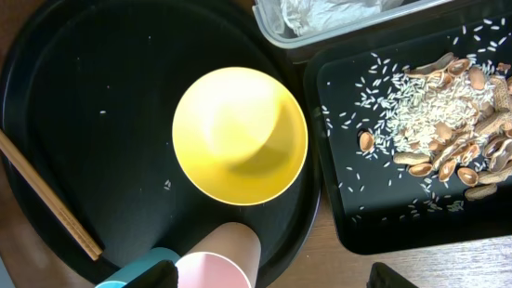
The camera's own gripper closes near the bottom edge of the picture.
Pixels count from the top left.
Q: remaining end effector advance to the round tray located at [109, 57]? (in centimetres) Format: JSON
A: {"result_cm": 25.6}
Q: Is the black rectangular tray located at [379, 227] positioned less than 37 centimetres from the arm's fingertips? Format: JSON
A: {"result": true}
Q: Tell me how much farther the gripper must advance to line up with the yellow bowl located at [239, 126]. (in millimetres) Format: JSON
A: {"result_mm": 218}
